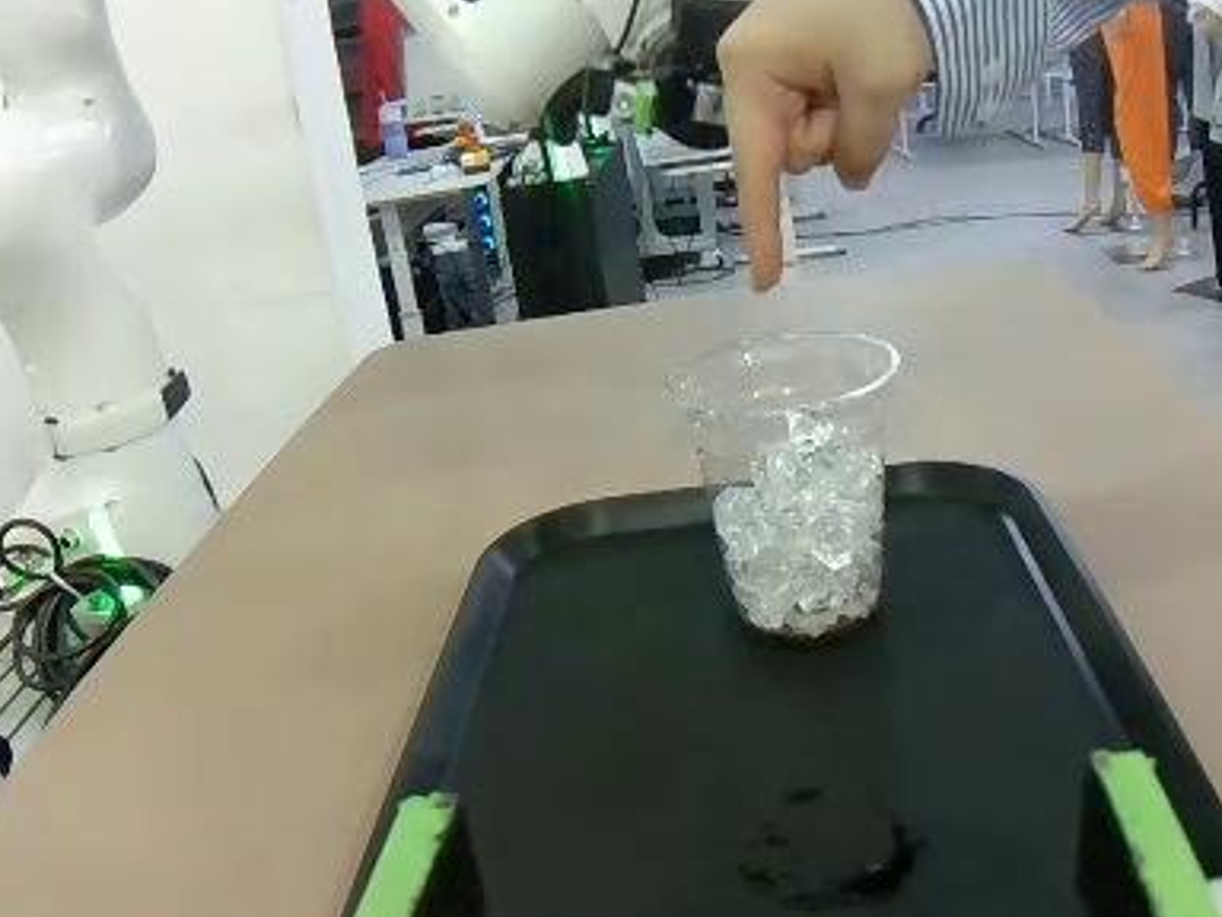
Prompt: Can the hand, opened 5 in, get around the cup?
[A] No [B] Yes
Response: [B]

Prompt: Okay, and how long is the cup?
[A] 3 in [B] 5 in
Response: [B]

